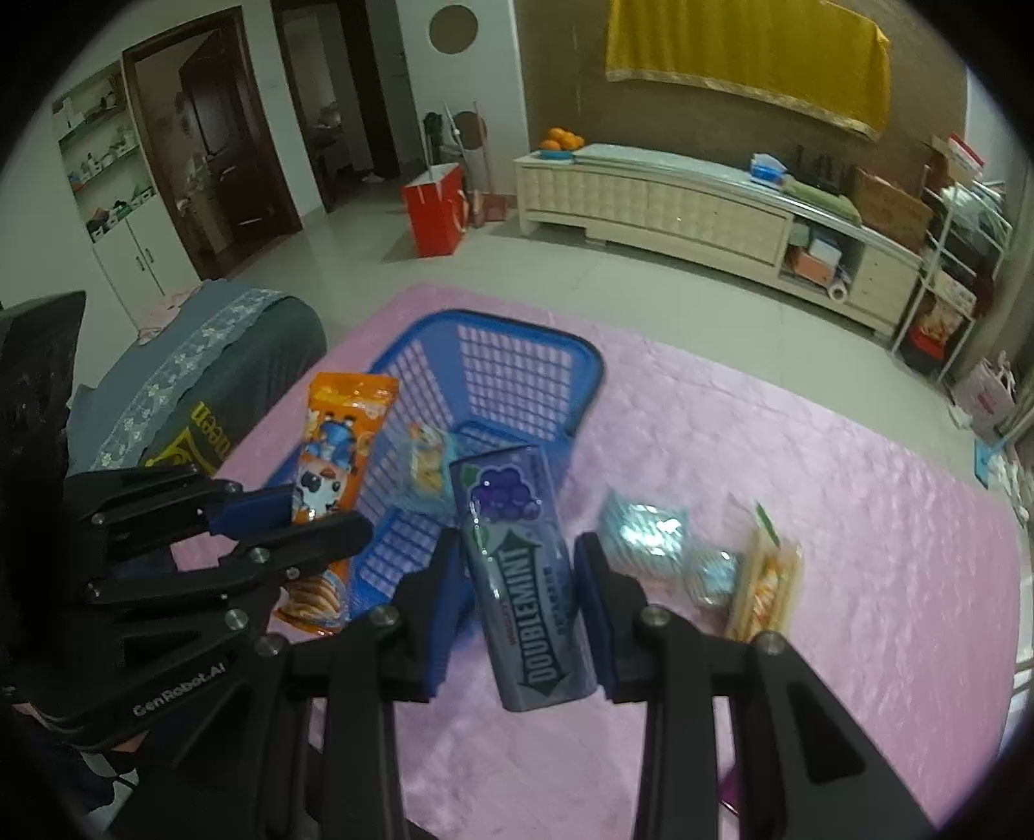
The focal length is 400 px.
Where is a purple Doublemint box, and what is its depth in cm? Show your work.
Location: (517, 569)
Edge pixels: (475, 589), (571, 567)
Apparent size = √((571 - 475)² + (589 - 567)²) = 98 px
Real size ≈ 2.7 cm
Distance = focal length · real size / apparent size = 400 · 2.7 / 98 = 11.0 cm
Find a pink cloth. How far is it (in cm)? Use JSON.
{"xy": [841, 517], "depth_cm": 30.1}
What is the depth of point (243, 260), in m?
2.180
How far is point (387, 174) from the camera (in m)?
2.828
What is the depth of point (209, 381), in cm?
57.3
